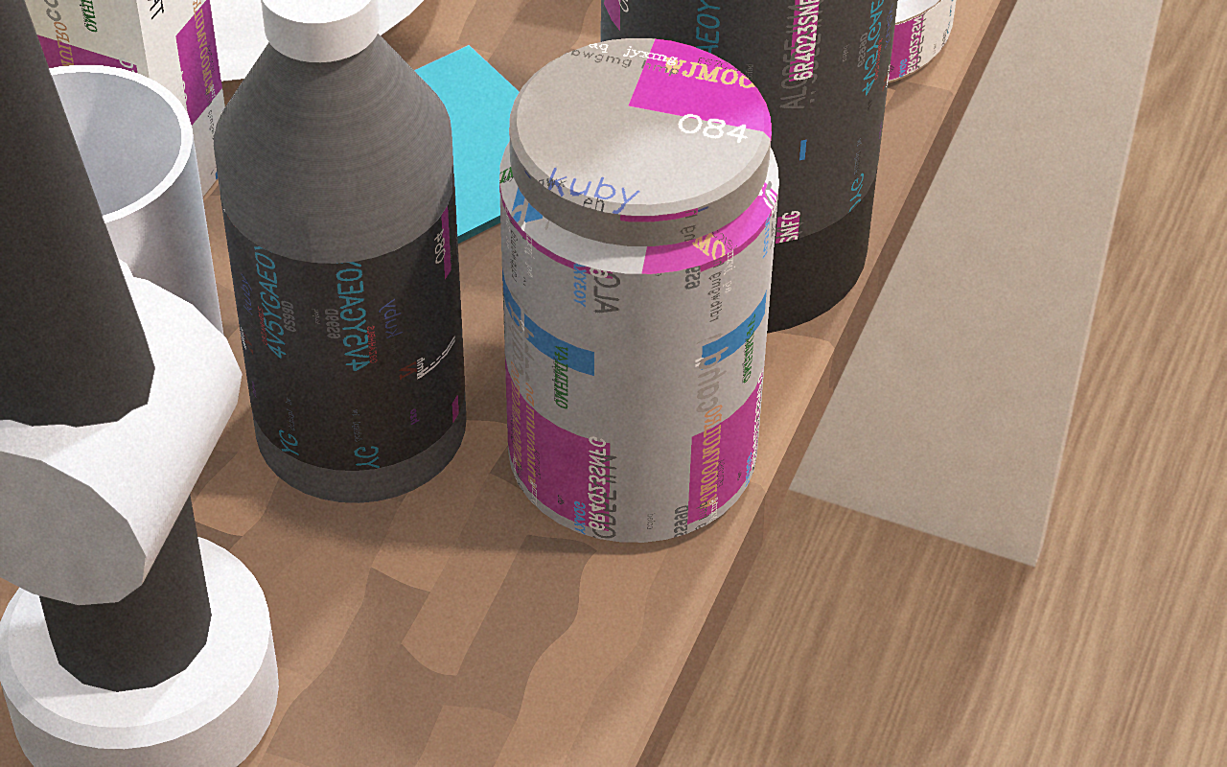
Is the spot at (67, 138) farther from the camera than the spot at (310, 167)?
No

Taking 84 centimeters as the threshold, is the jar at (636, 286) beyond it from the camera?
No

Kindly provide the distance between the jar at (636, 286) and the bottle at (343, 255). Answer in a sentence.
From the jar at (636, 286) to the bottle at (343, 255) it is 8.1 centimeters.

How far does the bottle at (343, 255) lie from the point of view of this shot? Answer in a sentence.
Relative to the camera, the bottle at (343, 255) sits at a depth of 67.0 centimeters.

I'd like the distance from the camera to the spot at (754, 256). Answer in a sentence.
The spot at (754, 256) lies at roughly 66.5 centimeters from the camera.

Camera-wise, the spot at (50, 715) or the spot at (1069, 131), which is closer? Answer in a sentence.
From the camera's viewpoint, the closer of the spot at (50, 715) and the spot at (1069, 131) is the spot at (50, 715).

